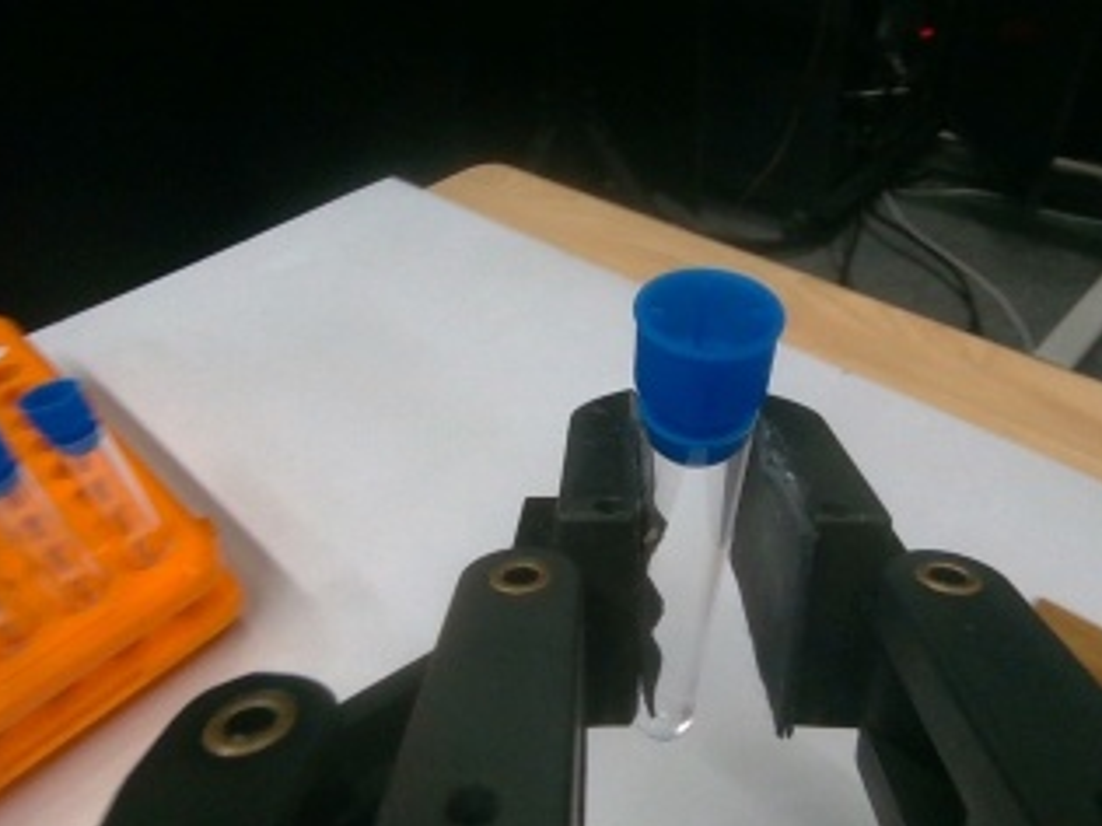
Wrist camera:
what length is the smooth blue cap at (57, 411)
Reply in plain English.
=> Taking its longest dimension, the smooth blue cap at (57, 411) measures about 0.021m.
Depth of the smooth blue cap at (57, 411) from the viewer? Reply in plain English.
=> The distance between the camera and the smooth blue cap at (57, 411) comes out to 0.218m.
